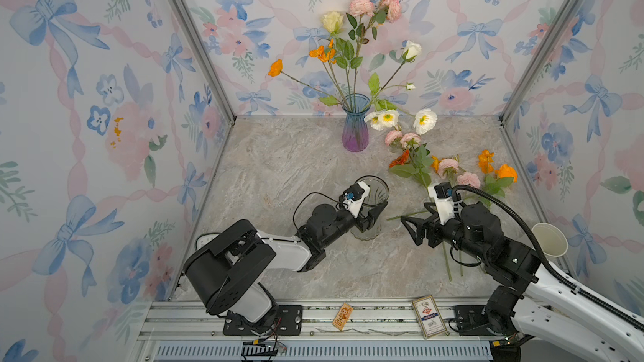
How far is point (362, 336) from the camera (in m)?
0.737
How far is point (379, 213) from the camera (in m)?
0.784
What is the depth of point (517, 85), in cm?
113.6
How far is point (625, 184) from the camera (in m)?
0.713
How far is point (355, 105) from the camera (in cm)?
101.0
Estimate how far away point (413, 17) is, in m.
0.937
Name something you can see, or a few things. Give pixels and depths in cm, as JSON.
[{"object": "yellow rose stem", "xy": [333, 22], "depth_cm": 89.2}, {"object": "small white flower spray", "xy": [386, 113], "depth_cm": 68.4}, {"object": "pink rose stem", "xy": [363, 13], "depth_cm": 85.4}, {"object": "blue purple glass vase", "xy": [355, 131], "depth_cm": 105.1}, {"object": "white rose bud stem", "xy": [411, 49], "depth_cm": 83.6}, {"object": "playing card box", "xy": [430, 321], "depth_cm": 74.0}]
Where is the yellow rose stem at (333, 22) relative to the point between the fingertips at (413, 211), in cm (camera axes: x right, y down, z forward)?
-21.9, -55.8, 13.6
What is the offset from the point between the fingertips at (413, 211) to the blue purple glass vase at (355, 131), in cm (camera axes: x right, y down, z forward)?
-14.7, -22.8, 29.5
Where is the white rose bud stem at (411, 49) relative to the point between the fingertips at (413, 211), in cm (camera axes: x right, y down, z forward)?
1.4, -45.3, 8.0
